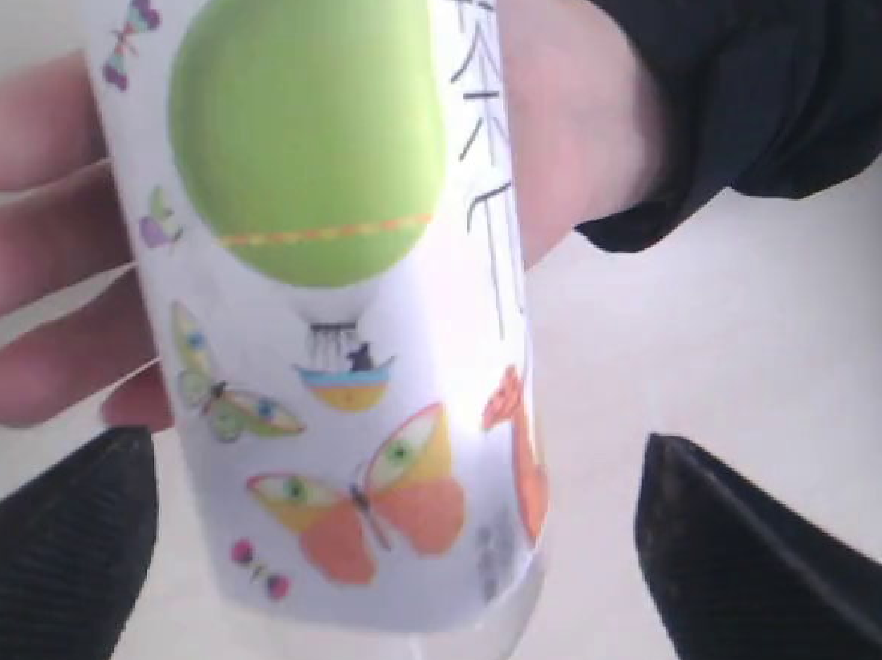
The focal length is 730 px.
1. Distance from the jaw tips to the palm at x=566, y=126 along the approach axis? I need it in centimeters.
5.5 centimeters.
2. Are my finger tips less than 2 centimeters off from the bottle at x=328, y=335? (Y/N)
N.
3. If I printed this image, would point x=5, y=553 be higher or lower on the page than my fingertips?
Lower.
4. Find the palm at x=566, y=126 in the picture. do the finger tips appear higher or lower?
Lower.
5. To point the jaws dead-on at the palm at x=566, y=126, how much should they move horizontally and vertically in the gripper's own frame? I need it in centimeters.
Right 3.3 centimeters, up 4.9 centimeters.
